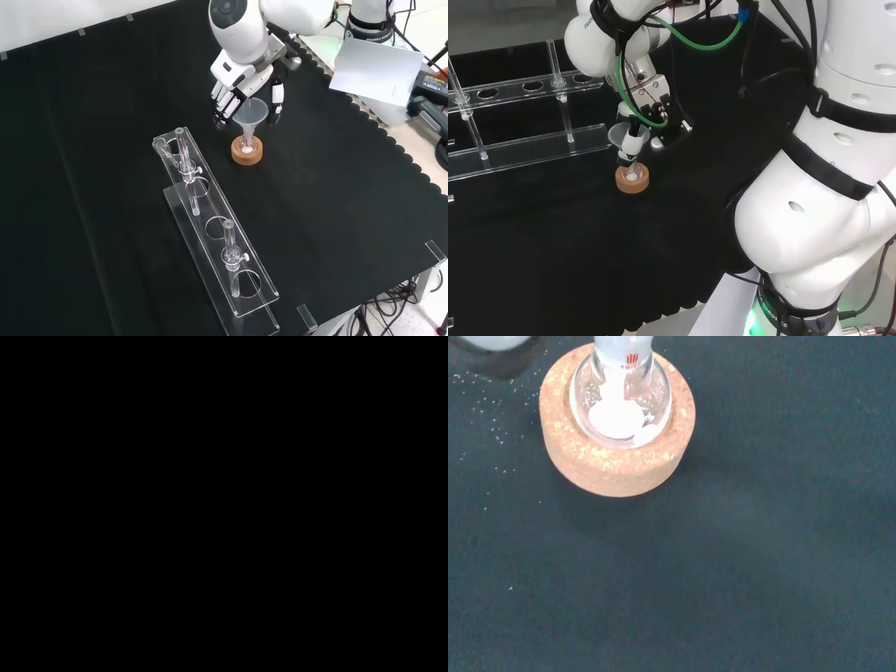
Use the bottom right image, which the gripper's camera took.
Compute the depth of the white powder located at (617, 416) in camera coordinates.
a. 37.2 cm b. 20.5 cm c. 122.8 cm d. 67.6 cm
b
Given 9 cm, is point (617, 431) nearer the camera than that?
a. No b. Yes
a
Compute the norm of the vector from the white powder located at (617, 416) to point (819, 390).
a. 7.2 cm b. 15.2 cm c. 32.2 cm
b
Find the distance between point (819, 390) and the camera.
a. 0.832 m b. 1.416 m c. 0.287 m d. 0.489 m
c
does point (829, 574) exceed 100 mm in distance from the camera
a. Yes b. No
a
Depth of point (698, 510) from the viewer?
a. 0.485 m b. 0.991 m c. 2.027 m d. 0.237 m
d
